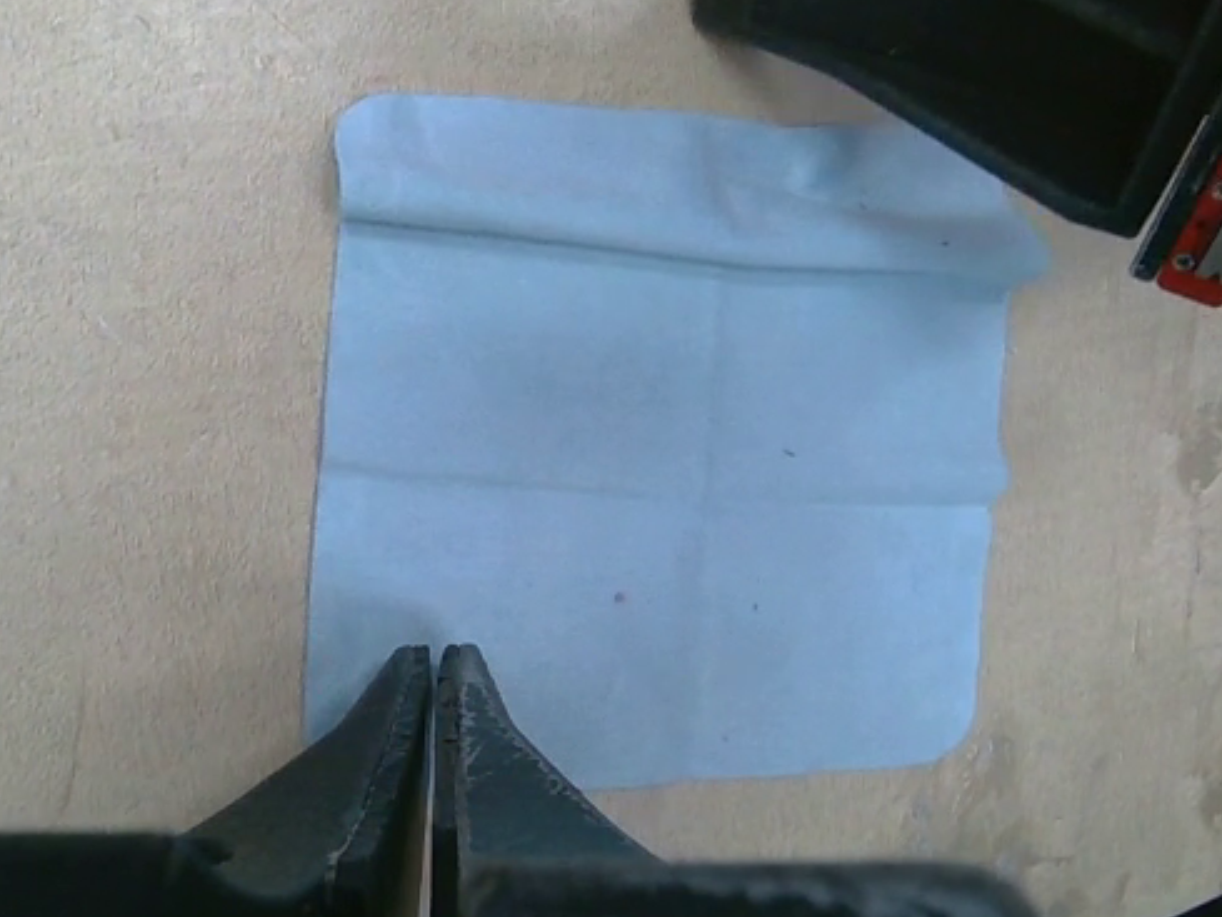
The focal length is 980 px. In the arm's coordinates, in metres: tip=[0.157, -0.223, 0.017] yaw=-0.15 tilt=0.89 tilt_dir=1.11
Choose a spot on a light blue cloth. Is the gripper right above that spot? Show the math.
Light blue cloth: at (663, 413)
Spot straight below the gripper: (423, 660)
Gap right in the picture ≈ 0.043 m
Gap up in the picture ≈ 0.040 m
Picture right, in the arm's axes = (cos(yaw), sin(yaw)) = (cos(-0.15), sin(-0.15)) = (0.989, -0.149)
Picture up, in the arm's axes = (-sin(yaw), cos(yaw)) = (0.149, 0.989)
Move = gap right × picture right + gap up × picture up = 0.043 × (0.989, -0.149) + 0.040 × (0.149, 0.989) = (0.048, 0.033) m
New position = tip + move = (0.157, -0.223) + (0.048, 0.033) = (0.205, -0.190) m
Length of the move = √(0.048² + 0.033²) = 0.058 m
Lined up (within 0.02 m)? 0.058 ≥ 0.02, so no
